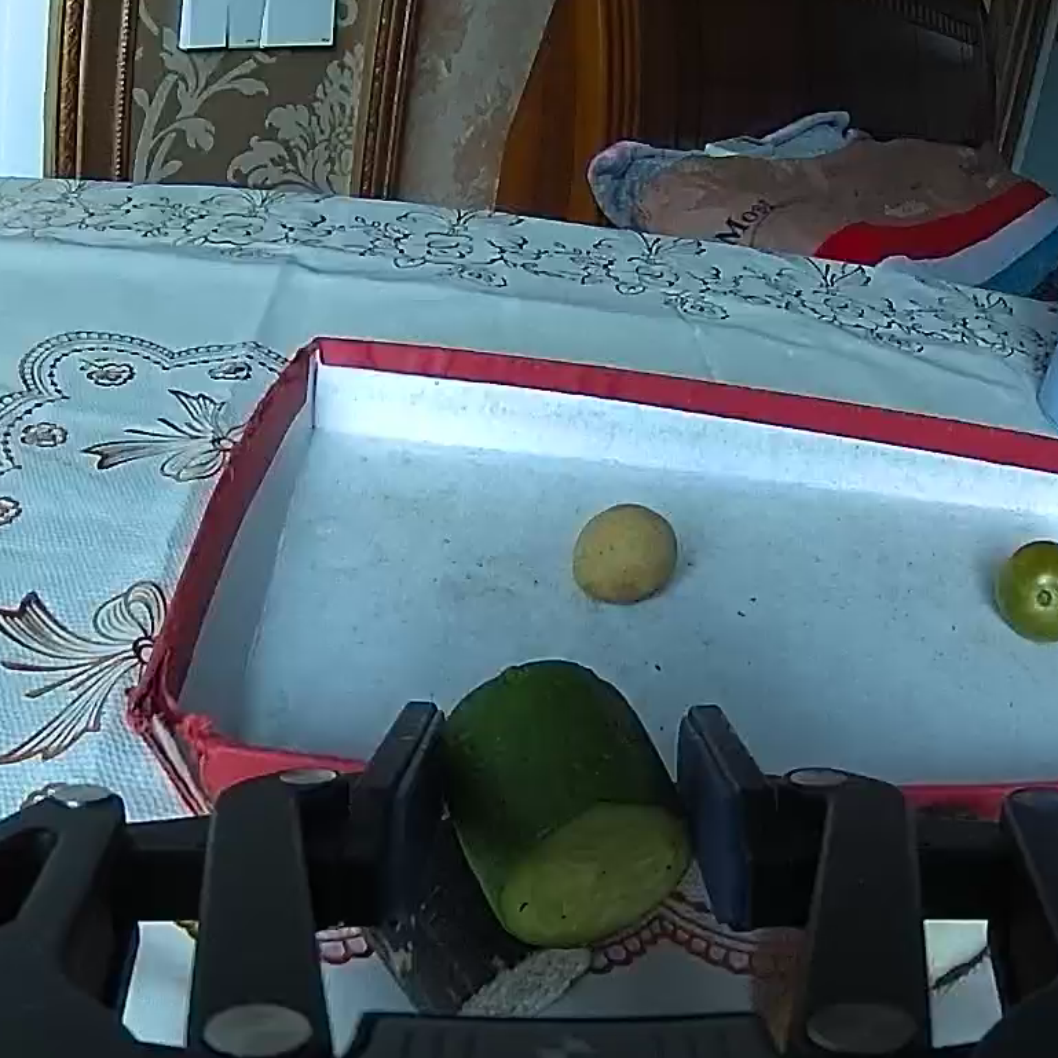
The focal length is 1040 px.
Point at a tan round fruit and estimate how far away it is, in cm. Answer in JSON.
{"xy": [625, 553], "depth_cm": 29.2}
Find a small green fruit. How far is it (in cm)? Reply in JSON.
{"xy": [1044, 588], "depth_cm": 30.4}
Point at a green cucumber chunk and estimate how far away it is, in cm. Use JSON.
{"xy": [567, 798], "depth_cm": 12.5}
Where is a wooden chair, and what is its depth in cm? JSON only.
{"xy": [753, 21], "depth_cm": 144.1}
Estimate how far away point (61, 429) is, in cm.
33.4
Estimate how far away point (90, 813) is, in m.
0.089
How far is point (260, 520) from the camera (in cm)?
28.5
